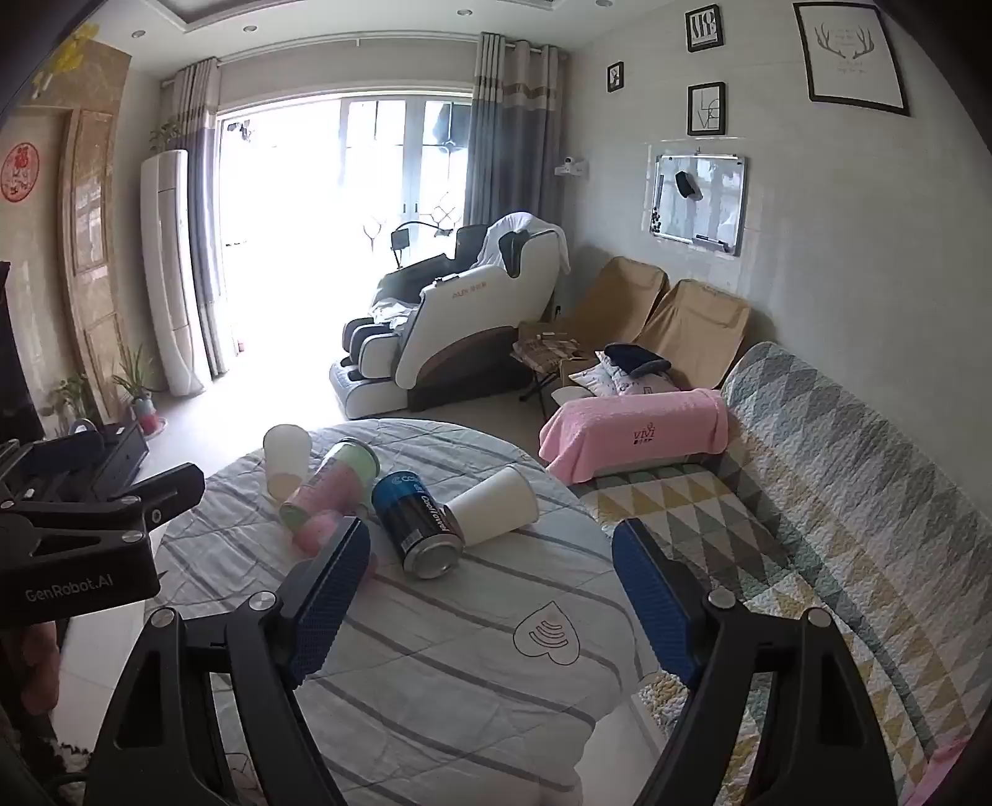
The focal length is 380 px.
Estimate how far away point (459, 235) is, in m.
2.243
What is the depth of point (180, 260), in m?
1.672
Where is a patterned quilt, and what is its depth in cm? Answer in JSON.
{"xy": [800, 530], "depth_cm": 77.7}
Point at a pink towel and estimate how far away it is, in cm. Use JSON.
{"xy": [590, 434], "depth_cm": 95.6}
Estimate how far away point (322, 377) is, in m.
2.361
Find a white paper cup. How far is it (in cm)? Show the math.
Pixel: (501, 504)
Endpoints: (481, 482), (506, 532)
Size in pixels = √((506 - 481)² + (532 - 482)²) = 56 px
Real size ≈ 6.1 cm
Distance = focal length × real size / size in pixels = 380 × 6.1 / 56 = 41.4 cm
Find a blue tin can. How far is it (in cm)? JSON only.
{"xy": [425, 538], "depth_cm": 34.0}
